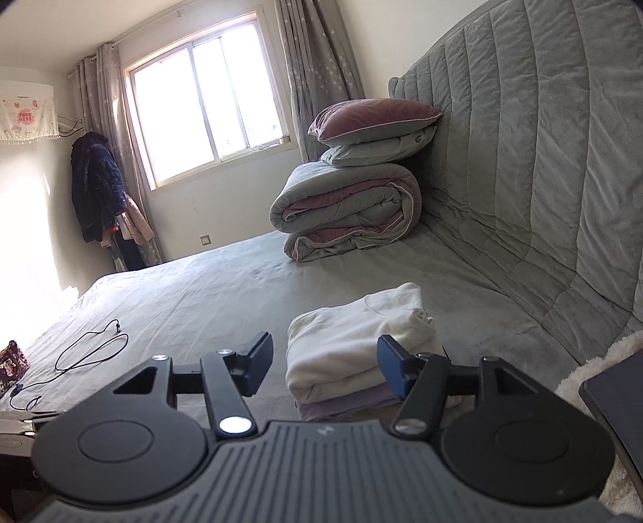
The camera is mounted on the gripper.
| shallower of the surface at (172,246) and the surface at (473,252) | surface at (473,252) |
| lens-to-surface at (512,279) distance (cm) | 49.1 |
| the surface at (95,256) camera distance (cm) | 215.4 |
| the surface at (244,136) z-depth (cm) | 237.3 |
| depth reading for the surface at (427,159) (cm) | 94.2 |
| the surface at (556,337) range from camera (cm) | 34.4 |
